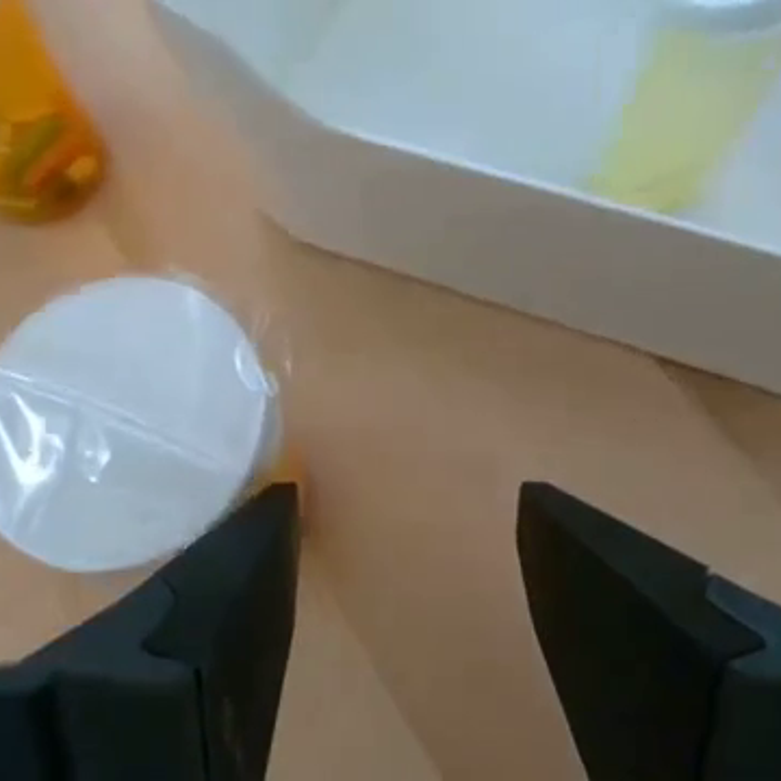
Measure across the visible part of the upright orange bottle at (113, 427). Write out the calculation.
Physical size ≈ 4.5 cm
Edge pixels: (4, 538), (229, 312)
Apparent size = √((229 − 4)² + (538 − 312)²) = 319 px
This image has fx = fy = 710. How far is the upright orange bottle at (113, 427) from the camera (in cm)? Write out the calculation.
Distance = focal length × physical size / apparent size = 710 × 4.5 / 319 = 10.0 cm
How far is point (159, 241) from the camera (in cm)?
18.9
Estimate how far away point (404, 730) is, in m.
0.14
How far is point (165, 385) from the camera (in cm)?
10.3
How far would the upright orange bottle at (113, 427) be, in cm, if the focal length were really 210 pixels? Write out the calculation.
Distance = focal length × physical size / apparent size = 210 × 4.5 / 319 = 3.0 cm
